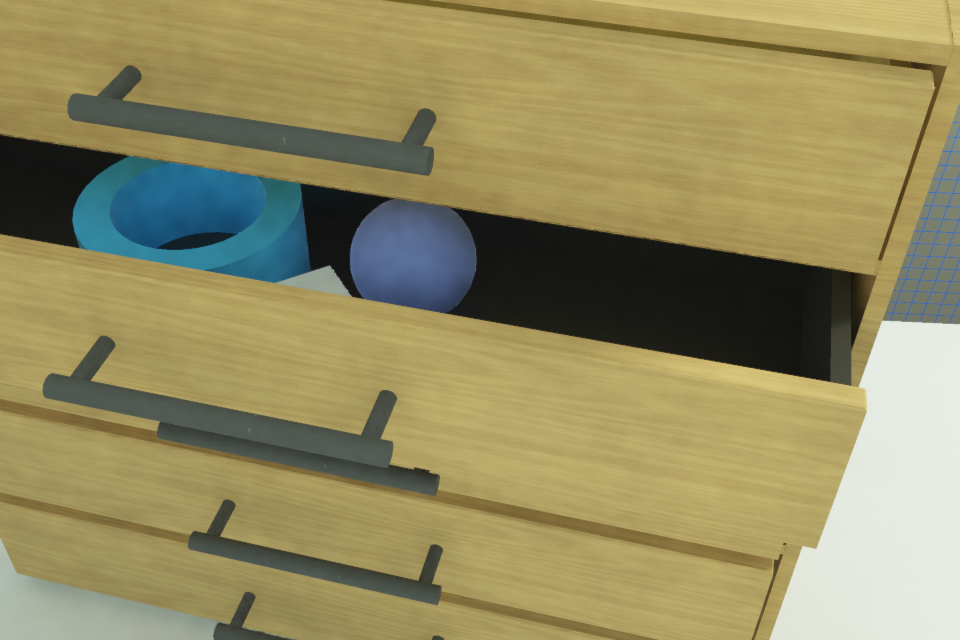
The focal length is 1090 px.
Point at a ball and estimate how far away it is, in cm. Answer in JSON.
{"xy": [413, 256], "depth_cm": 50.6}
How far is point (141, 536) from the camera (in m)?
0.701
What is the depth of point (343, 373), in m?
0.452
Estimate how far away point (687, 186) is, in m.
0.428
